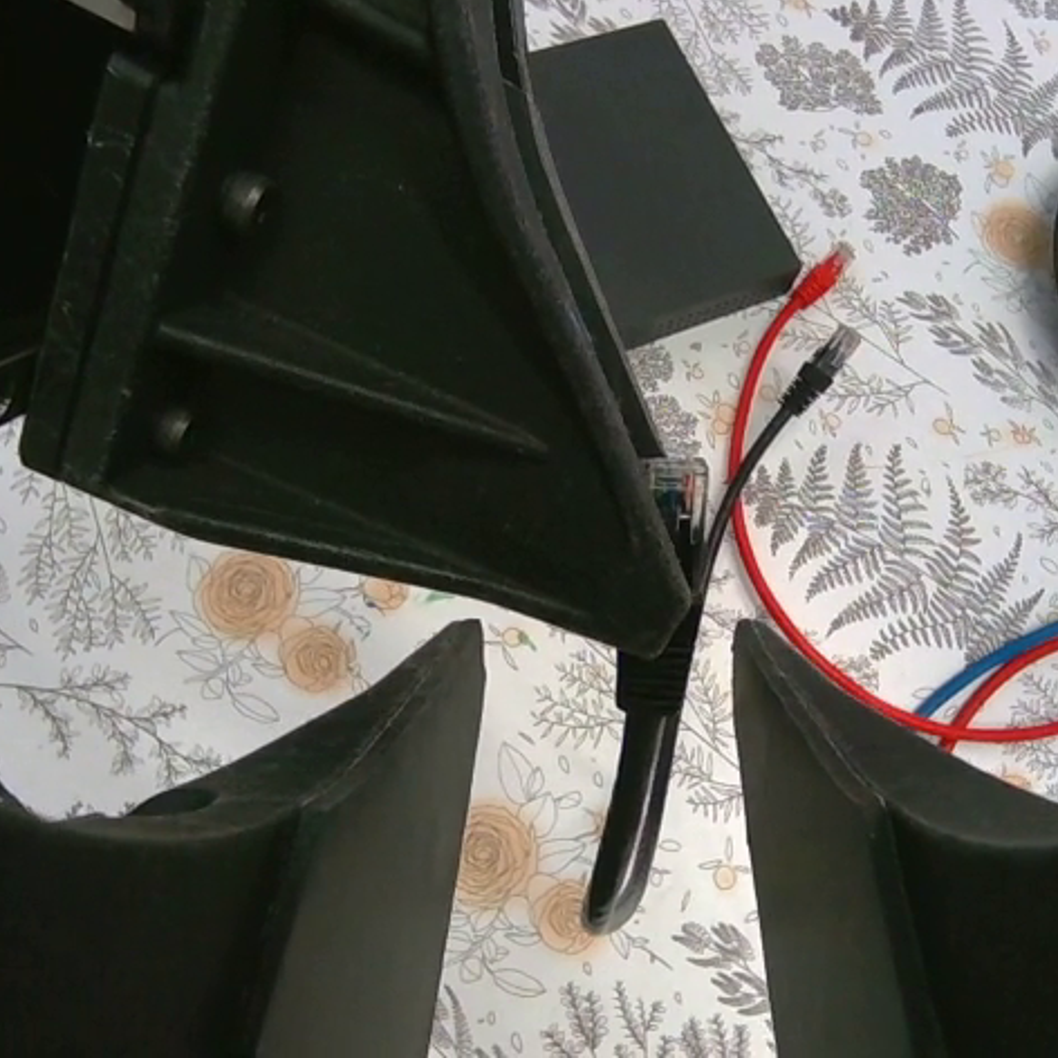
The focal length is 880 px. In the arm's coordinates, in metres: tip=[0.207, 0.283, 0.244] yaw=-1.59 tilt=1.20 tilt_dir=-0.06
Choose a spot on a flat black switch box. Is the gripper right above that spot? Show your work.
Flat black switch box: at (648, 171)
Going straight down, the gripper lands at: (606, 643)
Offset right in the image: about 0.037 m
Offset up in the image: about 0.270 m
Image right, in the arm's axes = (cos(yaw), sin(yaw)) = (cos(-1.59), sin(-1.59)) = (-0.019, -1.000)
Image up, in the arm's axes = (-sin(yaw), cos(yaw)) = (1.000, -0.019)
Move = offset right * image right + offset up * image up = 0.037 * (-0.019, -1.000) + 0.270 * (1.000, -0.019) = (0.269, -0.042) m
New position = tip + move = (0.207, 0.283) + (0.269, -0.042) = (0.476, 0.241) m
Length of the move = sqrt(0.269^2 + (-0.042)^2) = 0.272 m
Lined up (within 0.02 m)? 0.272 >= 0.02, so no
